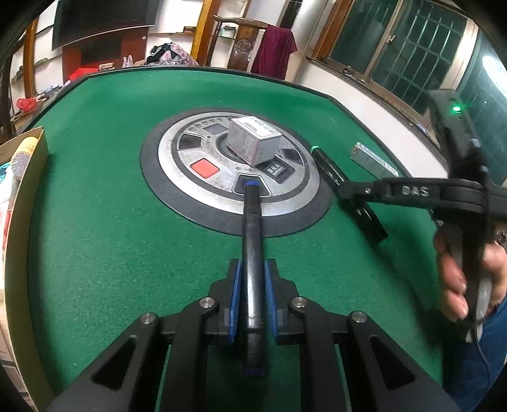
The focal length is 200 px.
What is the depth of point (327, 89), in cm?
139.5
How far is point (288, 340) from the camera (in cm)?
6.2
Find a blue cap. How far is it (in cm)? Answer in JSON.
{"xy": [252, 198], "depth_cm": 15.9}
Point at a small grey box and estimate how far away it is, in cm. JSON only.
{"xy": [253, 144], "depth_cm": 18.2}
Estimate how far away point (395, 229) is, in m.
0.215
